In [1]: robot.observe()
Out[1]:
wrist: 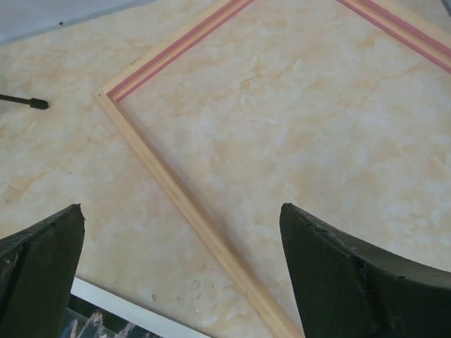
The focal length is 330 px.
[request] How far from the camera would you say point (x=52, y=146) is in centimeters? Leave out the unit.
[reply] 39.5
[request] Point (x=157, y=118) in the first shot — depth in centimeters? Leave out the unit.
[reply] 39.1
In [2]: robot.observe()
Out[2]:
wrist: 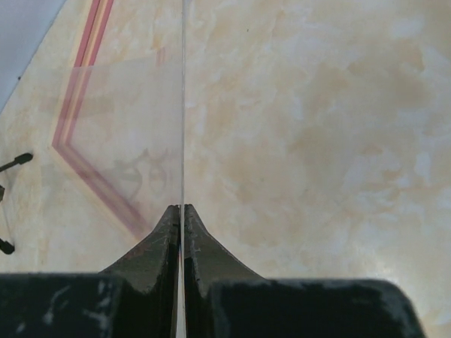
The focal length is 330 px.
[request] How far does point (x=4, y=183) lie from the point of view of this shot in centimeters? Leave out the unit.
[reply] 50.1
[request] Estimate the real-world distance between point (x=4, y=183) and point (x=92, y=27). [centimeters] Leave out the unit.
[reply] 32.6
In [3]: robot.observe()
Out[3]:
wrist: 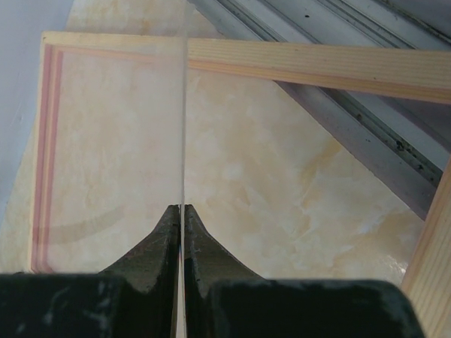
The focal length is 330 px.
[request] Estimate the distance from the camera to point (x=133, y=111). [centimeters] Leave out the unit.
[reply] 30.3
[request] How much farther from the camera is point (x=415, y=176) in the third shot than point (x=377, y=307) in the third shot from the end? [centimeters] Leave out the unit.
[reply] 10.5
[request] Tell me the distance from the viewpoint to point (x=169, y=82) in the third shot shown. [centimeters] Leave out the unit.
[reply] 27.1
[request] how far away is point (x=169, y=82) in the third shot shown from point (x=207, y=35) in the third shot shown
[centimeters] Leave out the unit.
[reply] 5.1
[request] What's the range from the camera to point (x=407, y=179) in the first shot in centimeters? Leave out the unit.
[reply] 33.5
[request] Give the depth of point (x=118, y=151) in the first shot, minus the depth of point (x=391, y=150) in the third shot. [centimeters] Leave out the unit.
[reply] 19.1
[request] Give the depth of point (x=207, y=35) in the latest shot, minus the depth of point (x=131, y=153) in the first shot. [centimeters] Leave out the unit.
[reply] -13.4
